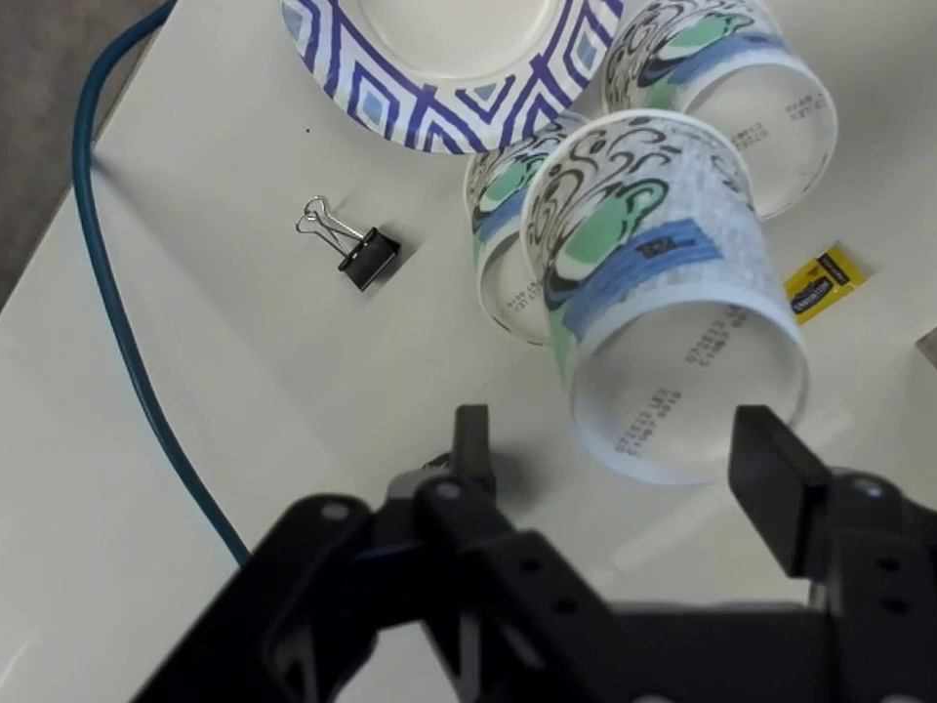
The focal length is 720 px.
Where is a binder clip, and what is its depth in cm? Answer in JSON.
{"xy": [365, 260], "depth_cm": 40.7}
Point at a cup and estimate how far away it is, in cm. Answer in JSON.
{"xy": [677, 345], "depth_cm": 18.1}
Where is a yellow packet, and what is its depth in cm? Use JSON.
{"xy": [829, 276], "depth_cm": 40.5}
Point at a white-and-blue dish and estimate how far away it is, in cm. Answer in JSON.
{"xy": [452, 74], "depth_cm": 35.7}
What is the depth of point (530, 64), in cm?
34.6
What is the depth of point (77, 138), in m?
0.389
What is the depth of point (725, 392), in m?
0.189
